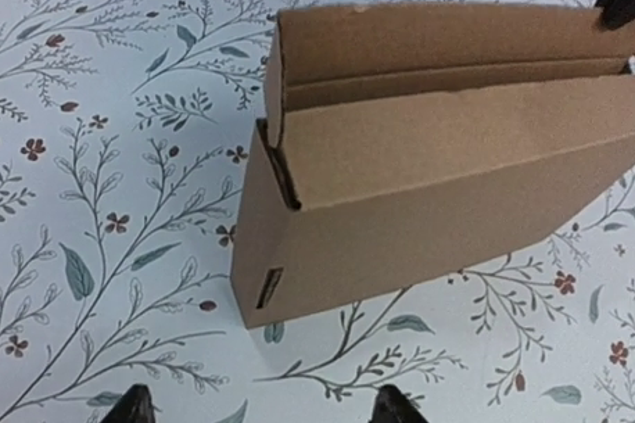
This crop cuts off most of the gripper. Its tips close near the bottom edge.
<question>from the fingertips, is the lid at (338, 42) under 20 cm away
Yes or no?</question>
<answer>Yes.</answer>
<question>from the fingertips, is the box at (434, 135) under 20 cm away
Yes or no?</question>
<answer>Yes.</answer>
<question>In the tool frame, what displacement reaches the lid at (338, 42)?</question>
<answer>2.0 cm to the right, 6.5 cm up and 6.5 cm forward.</answer>
